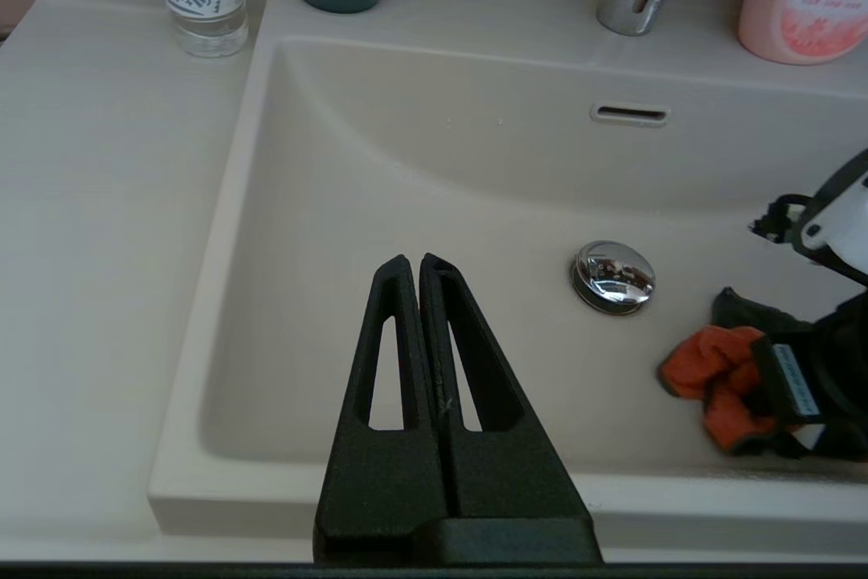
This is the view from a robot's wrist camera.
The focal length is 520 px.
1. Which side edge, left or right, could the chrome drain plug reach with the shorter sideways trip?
right
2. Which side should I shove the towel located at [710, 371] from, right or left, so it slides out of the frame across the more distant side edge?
right
